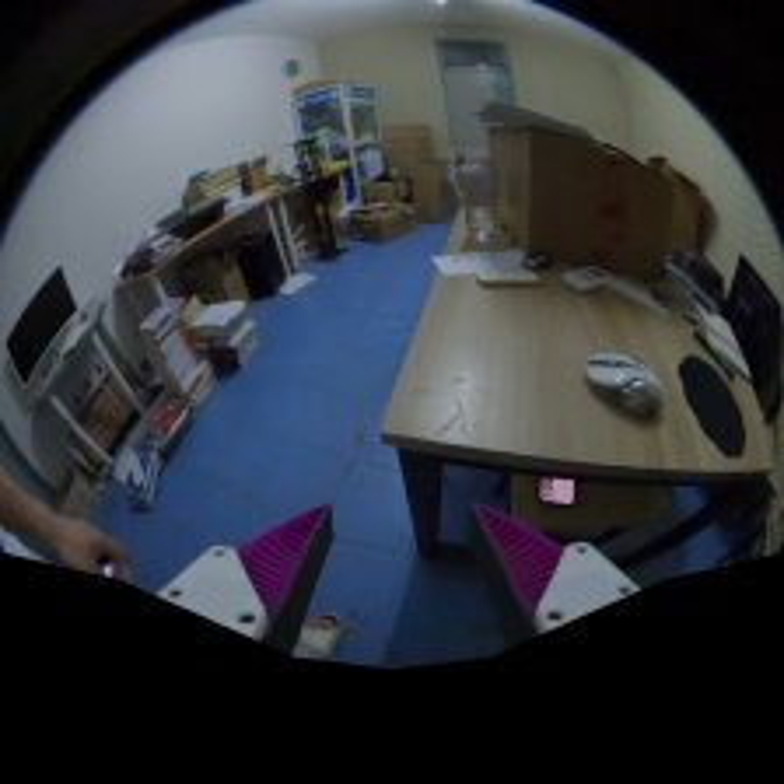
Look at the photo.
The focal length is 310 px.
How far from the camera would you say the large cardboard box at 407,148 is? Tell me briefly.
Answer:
Estimated at 239.9 centimetres.
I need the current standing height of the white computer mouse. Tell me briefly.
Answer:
Its top is 3.9 centimetres up.
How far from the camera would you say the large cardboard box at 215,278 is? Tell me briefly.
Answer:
Roughly 167.5 centimetres from the viewpoint.
